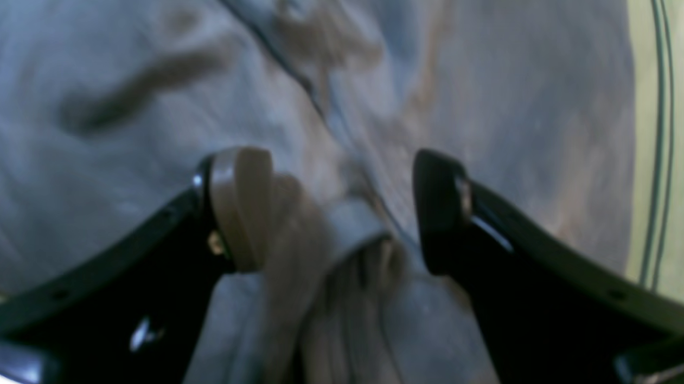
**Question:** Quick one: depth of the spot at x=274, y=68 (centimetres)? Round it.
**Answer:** Looks like 16 centimetres.

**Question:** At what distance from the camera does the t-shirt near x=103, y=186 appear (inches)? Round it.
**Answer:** The t-shirt near x=103, y=186 sits about 6 inches away.

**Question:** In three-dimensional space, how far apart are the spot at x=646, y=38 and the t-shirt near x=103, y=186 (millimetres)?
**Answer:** I'd say 295 millimetres.

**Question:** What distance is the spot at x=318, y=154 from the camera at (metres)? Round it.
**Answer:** I'd estimate 0.15 metres.

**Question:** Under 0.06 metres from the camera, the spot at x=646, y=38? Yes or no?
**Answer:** no

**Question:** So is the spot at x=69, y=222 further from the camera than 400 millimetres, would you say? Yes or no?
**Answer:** no

